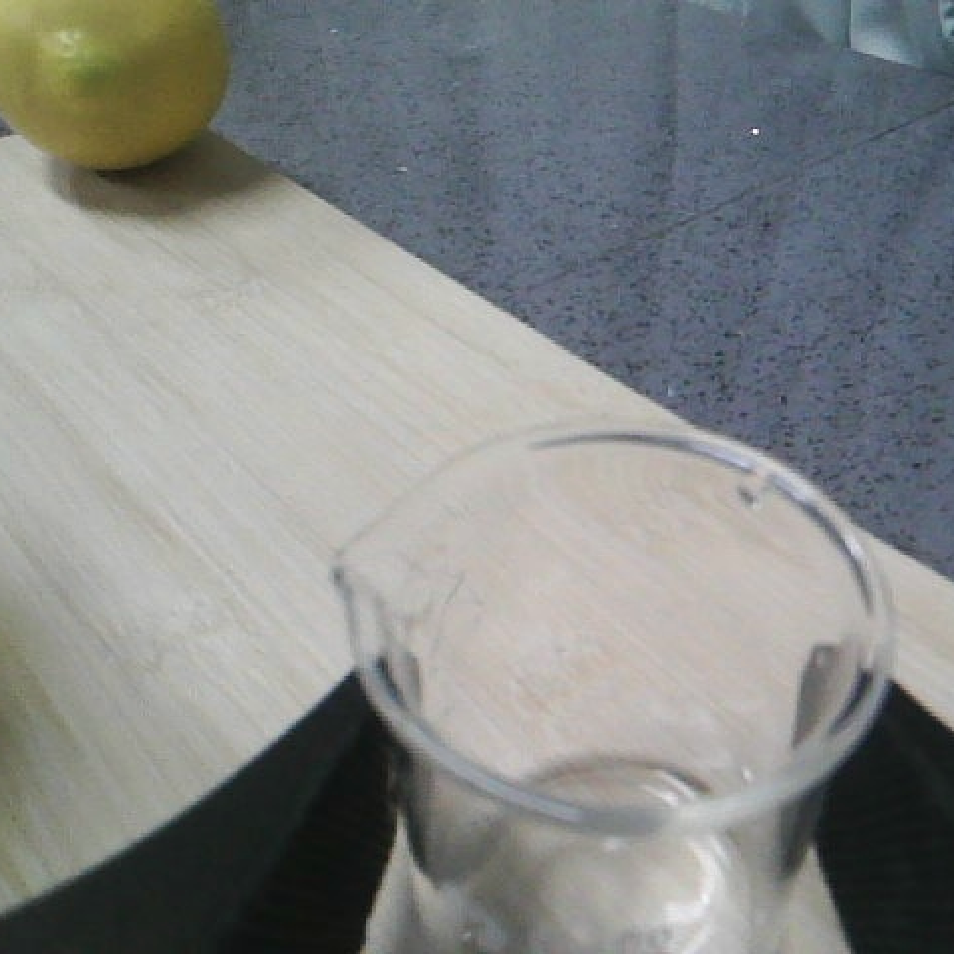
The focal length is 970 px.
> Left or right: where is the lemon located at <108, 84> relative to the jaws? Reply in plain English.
Left, I think.
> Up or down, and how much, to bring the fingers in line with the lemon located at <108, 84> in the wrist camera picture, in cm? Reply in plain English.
It's 7.2 cm up.
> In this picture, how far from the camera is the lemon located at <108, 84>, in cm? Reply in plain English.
That's 24.9 cm.
